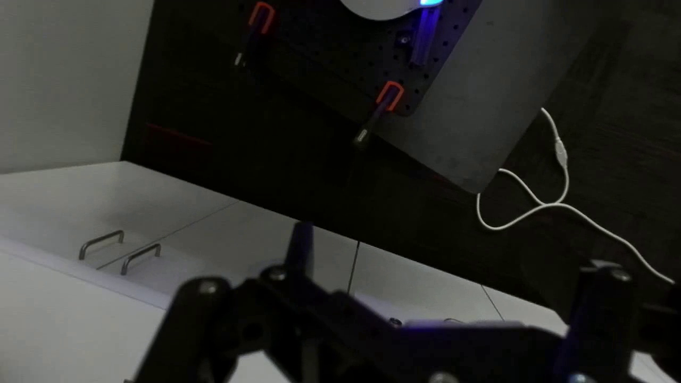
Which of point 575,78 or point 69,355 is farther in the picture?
point 575,78

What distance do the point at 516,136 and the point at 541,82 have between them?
0.08 meters

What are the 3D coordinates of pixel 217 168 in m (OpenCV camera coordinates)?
(-0.462, -0.087, 1.422)

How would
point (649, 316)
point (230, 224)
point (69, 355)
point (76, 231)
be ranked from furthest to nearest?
point (230, 224), point (76, 231), point (69, 355), point (649, 316)

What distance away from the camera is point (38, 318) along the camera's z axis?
62.7cm

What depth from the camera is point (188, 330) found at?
0.09 m

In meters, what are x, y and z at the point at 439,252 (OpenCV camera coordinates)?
(0.344, 0.217, 1.406)

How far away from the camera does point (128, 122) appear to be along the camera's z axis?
1.41 m

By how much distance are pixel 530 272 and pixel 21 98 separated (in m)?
1.15

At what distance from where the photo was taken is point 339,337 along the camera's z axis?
8.3cm

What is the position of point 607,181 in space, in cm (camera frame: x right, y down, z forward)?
(89.0, -3.9, 132.0)

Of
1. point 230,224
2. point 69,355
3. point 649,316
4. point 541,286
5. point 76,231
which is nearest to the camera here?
point 649,316

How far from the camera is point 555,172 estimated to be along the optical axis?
132.8 cm

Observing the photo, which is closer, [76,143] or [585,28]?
[585,28]

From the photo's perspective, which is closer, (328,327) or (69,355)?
(328,327)

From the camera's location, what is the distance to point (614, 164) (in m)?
1.31

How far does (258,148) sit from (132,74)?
48.3 centimetres

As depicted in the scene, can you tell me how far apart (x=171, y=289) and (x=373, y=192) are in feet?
2.77

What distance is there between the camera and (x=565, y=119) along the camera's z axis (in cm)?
129.3

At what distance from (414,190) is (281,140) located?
19.82 inches

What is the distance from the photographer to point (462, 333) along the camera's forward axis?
95 mm

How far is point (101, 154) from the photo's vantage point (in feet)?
4.21

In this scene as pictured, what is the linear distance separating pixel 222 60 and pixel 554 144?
116.6cm
